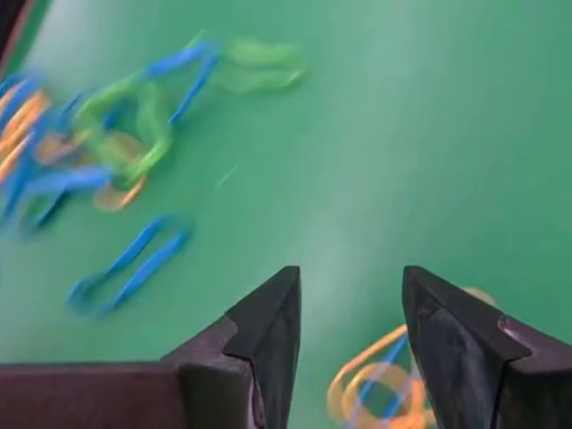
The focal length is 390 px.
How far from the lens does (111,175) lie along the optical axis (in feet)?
0.776

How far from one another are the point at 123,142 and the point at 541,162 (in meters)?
0.241

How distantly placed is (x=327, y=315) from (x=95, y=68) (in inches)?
9.07

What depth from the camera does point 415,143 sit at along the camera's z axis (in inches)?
8.03

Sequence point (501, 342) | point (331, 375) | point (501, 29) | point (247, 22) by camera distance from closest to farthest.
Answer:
point (501, 342), point (331, 375), point (501, 29), point (247, 22)

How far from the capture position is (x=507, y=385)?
0.055 metres

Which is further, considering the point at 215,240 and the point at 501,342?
the point at 215,240

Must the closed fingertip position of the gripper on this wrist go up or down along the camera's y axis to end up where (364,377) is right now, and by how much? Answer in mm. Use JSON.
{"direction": "down", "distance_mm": 58}

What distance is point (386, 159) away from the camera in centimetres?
20.6

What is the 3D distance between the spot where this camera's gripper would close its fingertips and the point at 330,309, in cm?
9.1

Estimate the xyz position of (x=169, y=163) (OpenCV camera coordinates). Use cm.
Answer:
(-7.0, -3.1, 24.1)

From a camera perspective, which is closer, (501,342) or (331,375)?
(501,342)

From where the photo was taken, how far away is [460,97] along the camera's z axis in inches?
8.01

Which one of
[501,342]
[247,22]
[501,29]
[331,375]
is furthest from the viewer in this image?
[247,22]

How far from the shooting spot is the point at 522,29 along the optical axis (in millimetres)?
204

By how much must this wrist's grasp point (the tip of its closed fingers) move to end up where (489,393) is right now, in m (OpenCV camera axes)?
(0.015, 0.009, -0.048)

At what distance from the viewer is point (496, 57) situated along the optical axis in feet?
0.668

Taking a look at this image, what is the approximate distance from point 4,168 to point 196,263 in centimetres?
15.2

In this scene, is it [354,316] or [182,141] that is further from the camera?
[182,141]

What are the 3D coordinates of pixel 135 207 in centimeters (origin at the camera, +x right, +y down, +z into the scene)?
(-9.0, -0.4, 24.0)

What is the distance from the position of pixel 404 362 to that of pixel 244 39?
0.213 metres

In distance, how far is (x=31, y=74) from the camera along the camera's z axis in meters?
0.286

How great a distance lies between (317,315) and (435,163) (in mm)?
100

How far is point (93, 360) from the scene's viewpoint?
0.728ft

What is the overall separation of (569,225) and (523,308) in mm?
46

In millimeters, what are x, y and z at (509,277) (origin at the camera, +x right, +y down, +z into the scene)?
(107, 30, 176)

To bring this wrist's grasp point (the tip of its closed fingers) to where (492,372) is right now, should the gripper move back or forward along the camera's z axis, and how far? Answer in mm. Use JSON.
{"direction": "back", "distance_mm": 49}
